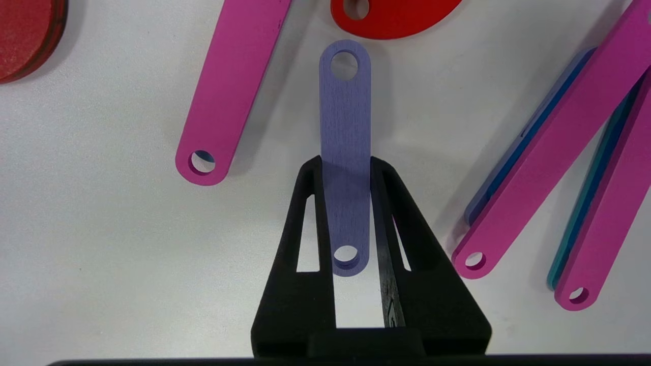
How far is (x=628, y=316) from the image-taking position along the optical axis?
178 mm

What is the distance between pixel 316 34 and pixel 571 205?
140 mm

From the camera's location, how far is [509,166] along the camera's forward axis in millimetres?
138

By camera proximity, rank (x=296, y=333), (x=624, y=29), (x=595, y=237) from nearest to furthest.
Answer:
(x=296, y=333) < (x=624, y=29) < (x=595, y=237)

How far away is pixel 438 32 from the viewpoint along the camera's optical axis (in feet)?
0.404

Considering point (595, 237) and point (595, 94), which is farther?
point (595, 237)

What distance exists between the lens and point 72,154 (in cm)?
12.7

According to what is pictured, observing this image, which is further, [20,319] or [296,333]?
[20,319]

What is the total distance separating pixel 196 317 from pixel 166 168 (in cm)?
7.5

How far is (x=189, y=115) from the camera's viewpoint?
11.6 centimetres

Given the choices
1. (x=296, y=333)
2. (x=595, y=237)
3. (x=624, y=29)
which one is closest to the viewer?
(x=296, y=333)

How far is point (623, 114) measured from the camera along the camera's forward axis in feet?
0.442

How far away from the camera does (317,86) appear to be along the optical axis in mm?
126

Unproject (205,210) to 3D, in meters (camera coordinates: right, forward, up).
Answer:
(-0.050, 0.139, -0.013)

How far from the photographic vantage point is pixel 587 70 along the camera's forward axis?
4.78 inches

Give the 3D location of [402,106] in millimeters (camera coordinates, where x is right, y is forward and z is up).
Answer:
(32, 131, 30)

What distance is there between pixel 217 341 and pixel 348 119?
127 millimetres

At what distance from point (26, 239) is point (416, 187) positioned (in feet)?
0.547

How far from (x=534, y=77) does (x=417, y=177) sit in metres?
0.061

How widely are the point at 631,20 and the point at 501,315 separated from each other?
0.141 metres

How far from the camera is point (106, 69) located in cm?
11.8

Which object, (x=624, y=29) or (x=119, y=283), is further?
(x=119, y=283)

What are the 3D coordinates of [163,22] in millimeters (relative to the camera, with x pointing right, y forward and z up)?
(-56, 115, 56)
